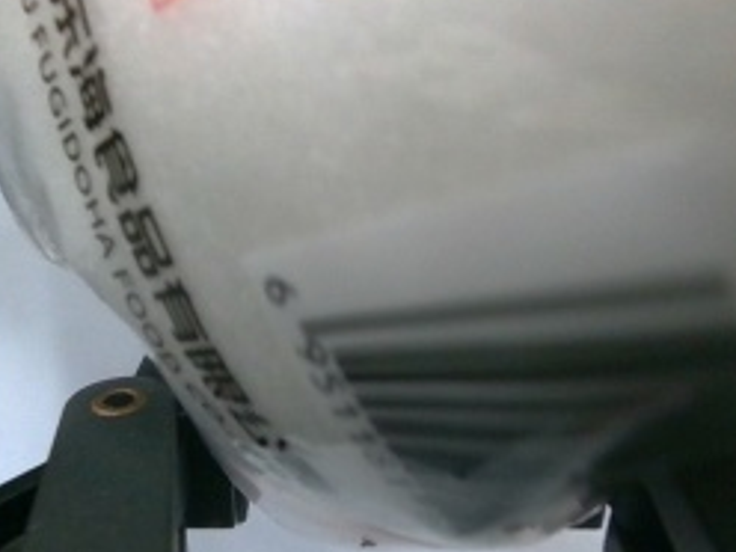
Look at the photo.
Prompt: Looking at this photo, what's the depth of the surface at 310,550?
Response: about 16.2 cm

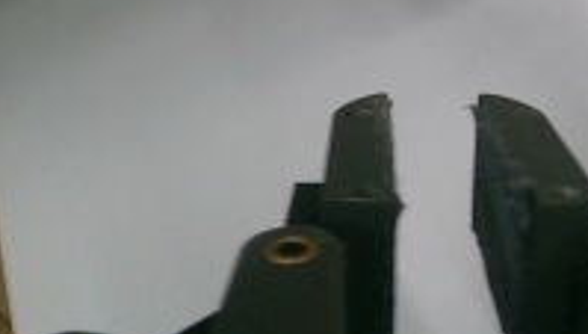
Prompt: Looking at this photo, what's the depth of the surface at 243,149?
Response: about 24.9 cm

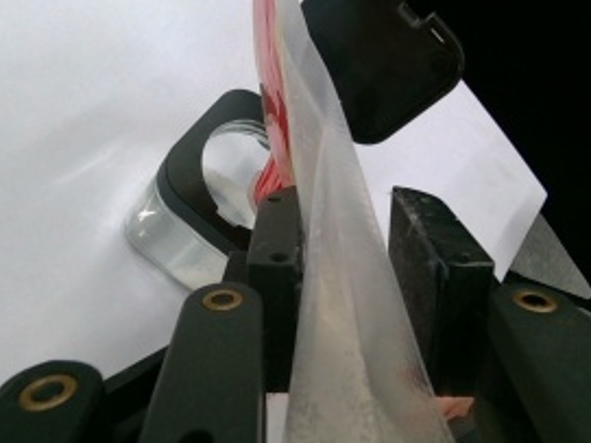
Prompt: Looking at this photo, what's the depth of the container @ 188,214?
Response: about 20.0 cm

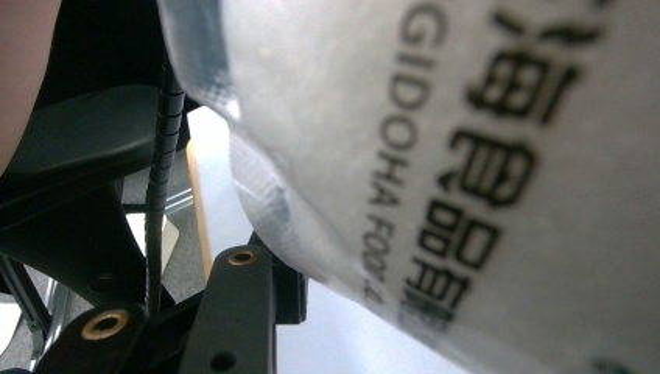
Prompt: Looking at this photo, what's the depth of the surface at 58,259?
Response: about 27.0 cm

